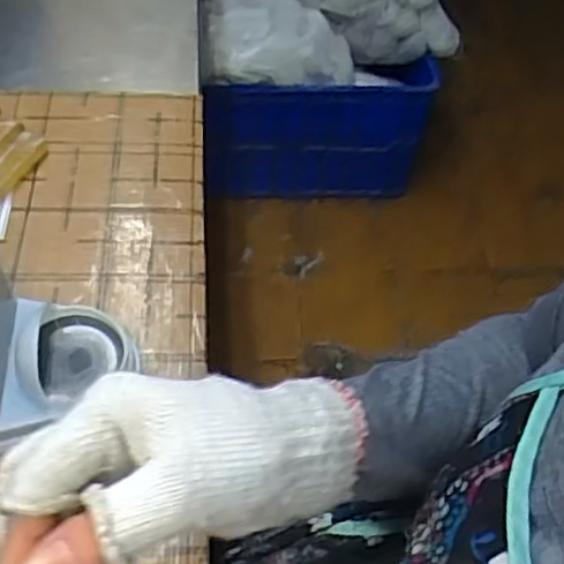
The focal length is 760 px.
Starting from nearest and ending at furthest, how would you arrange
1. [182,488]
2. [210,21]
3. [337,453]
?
[182,488], [337,453], [210,21]

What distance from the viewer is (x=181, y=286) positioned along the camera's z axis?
550 mm

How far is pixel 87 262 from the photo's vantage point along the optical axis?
55.0cm

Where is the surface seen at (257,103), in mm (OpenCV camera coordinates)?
(-47, -351, 1474)

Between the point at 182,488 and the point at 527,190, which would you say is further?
the point at 527,190

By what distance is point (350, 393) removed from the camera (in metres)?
0.34

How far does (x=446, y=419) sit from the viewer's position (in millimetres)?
370

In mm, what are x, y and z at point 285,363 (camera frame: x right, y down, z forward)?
(6, 153, 1442)

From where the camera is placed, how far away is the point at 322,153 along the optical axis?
5.218ft

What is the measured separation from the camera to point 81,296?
0.54 metres

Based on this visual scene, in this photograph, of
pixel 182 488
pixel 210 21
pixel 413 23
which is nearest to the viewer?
pixel 182 488

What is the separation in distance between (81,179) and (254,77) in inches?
34.84

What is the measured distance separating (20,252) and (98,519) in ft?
1.11

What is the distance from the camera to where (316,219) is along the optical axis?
167.6cm

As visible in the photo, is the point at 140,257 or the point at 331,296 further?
the point at 331,296

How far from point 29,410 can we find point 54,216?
0.578 ft

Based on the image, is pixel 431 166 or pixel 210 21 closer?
pixel 210 21

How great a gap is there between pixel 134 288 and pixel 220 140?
3.336 ft

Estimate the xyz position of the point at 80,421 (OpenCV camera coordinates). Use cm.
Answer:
(-7.5, 5.1, 28.5)

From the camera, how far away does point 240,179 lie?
1.60 m

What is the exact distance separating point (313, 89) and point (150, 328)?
1.08m

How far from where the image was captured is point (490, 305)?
5.339 ft

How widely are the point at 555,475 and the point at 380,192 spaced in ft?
4.86
